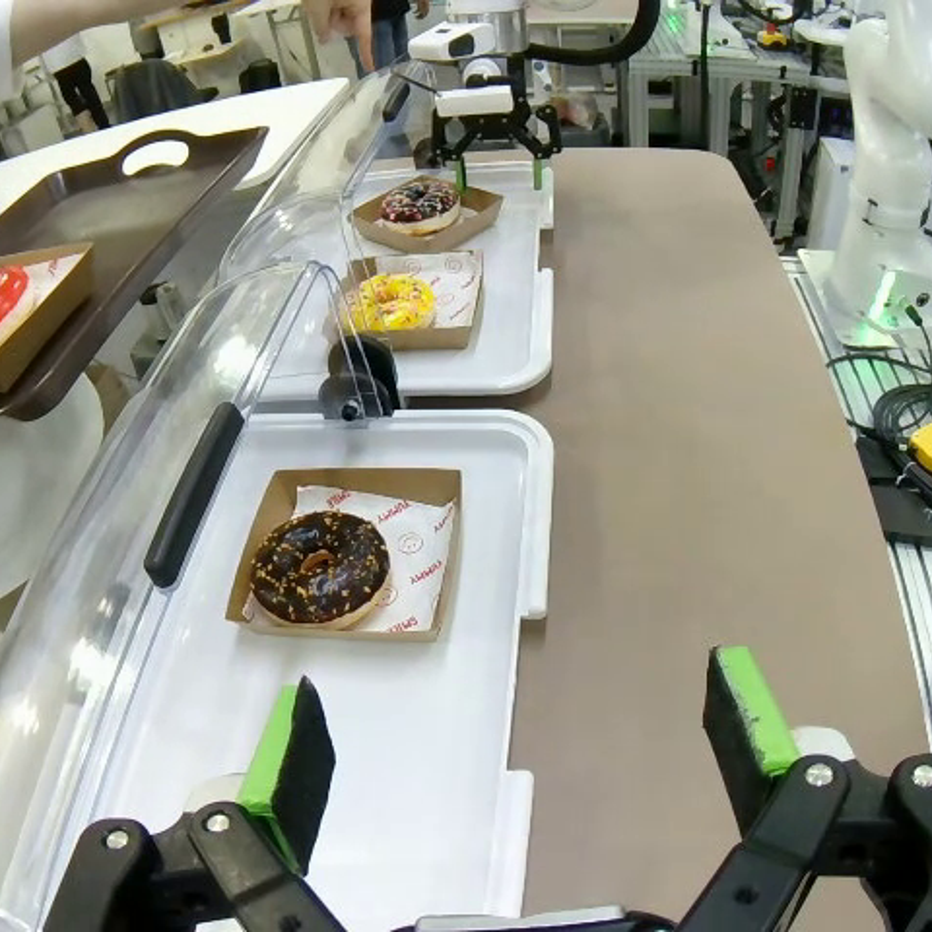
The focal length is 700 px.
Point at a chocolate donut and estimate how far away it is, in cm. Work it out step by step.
Location: (321, 567)
Edges: (253, 562), (387, 574)
Span in the image = √((387 − 253)² + (574 − 562)²) = 135 px
Physical span ≈ 9.0 cm
Distance = focal length × physical span ÷ span in the image = 700 × 9.0 ÷ 135 = 46.7 cm
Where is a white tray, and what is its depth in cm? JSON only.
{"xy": [424, 835], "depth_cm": 35.2}
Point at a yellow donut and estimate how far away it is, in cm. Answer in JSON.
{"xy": [395, 301], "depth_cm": 65.1}
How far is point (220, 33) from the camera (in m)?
3.752
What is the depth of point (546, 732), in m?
0.392
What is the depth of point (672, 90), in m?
2.932
